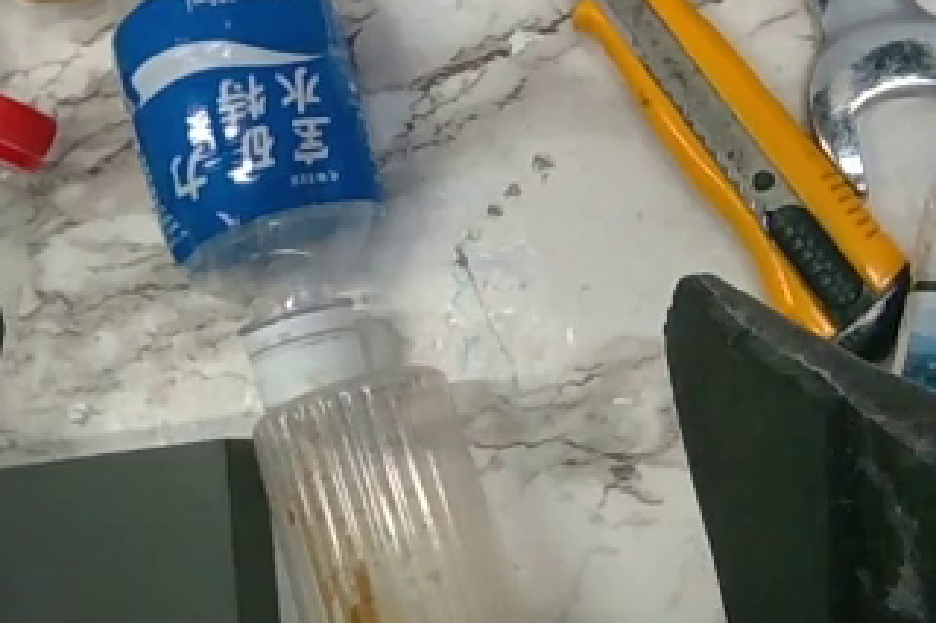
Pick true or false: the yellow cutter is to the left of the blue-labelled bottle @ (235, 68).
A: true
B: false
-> B
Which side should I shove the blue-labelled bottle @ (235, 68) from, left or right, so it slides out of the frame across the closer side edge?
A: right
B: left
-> A
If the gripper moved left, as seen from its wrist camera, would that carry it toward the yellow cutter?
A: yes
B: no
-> B
